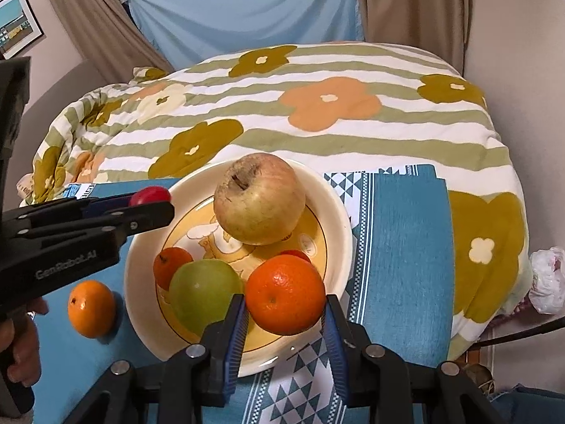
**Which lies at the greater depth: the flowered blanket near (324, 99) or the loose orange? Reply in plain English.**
Probably the flowered blanket.

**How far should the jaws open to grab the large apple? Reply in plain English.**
Something like 0.067 m.

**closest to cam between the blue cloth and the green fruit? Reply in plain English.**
The closer one is the green fruit.

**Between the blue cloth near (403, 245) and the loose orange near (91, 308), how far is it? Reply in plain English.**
Looks like 0.283 m.

